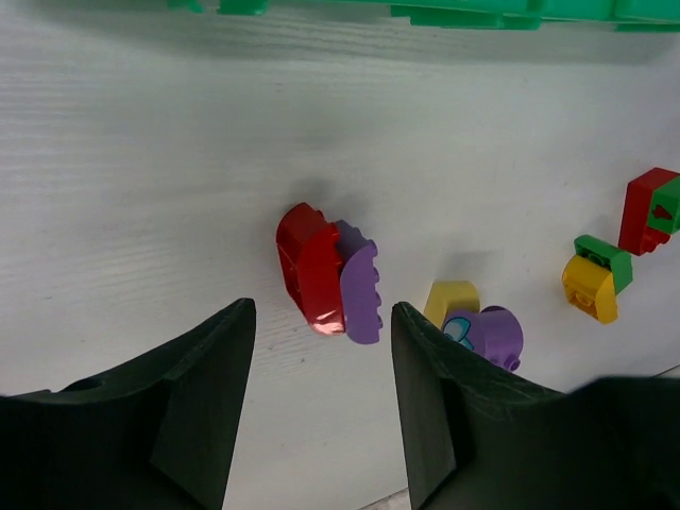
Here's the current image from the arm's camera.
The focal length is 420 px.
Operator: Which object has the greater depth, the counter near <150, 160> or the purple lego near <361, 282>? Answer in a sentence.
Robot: For the counter near <150, 160> versus the purple lego near <361, 282>, the deeper object is the purple lego.
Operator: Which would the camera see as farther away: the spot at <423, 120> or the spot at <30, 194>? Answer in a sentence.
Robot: Given the spot at <423, 120> and the spot at <30, 194>, the farther one from the lens is the spot at <423, 120>.
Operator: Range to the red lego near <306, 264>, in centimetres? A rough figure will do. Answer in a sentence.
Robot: The distance from the camera to the red lego near <306, 264> is 19cm.
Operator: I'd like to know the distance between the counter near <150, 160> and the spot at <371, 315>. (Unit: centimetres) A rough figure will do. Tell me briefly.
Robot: Straight-line distance, the counter near <150, 160> to the spot at <371, 315>: 13cm.
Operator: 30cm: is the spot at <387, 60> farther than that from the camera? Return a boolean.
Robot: false
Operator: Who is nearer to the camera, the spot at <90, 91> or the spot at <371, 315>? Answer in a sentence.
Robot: Looking at the spot at <90, 91> and the spot at <371, 315>, what sits nearer the lens is the spot at <90, 91>.
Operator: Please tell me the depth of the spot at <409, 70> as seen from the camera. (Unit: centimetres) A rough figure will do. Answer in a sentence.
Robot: The depth of the spot at <409, 70> is 20cm.
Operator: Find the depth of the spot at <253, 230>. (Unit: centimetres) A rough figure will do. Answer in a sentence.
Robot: The distance between the lens and the spot at <253, 230> is 20cm.
